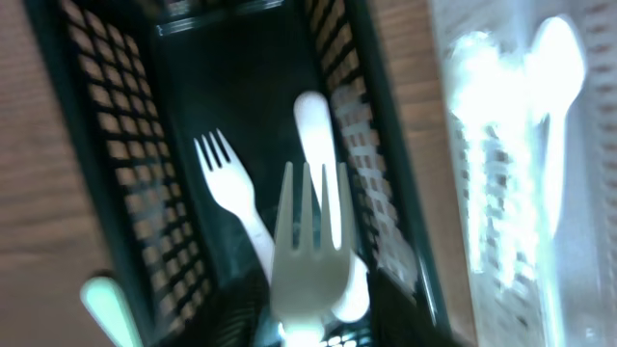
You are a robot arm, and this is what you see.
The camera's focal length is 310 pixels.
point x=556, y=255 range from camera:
240 millimetres
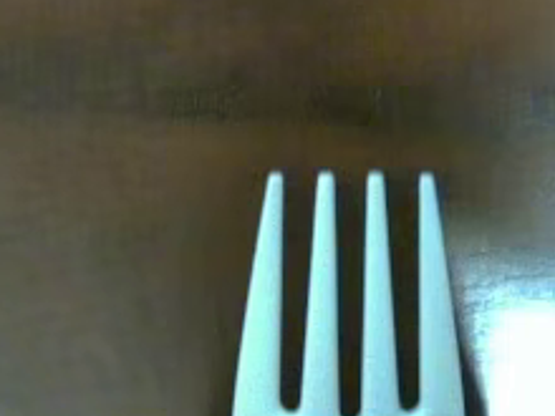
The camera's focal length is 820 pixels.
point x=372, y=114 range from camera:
83 millimetres
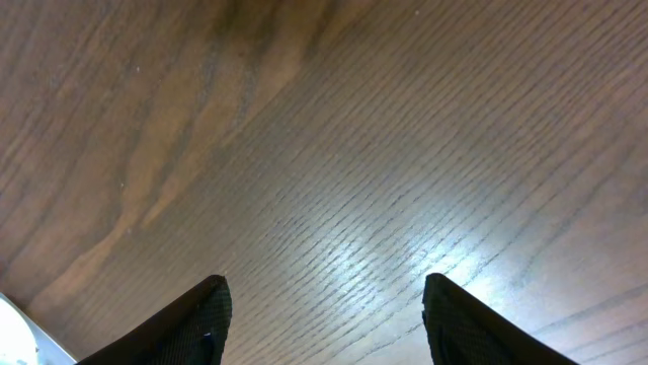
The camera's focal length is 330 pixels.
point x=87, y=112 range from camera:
184 millimetres
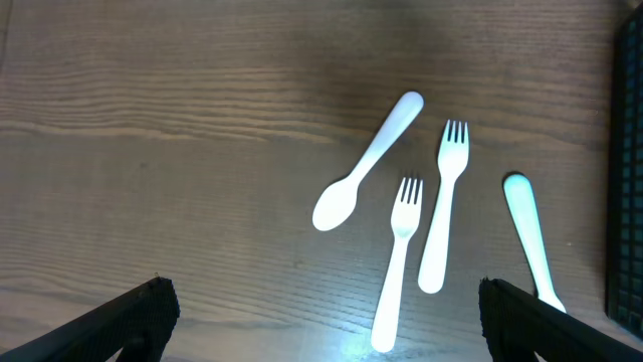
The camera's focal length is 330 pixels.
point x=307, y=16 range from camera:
347 millimetres
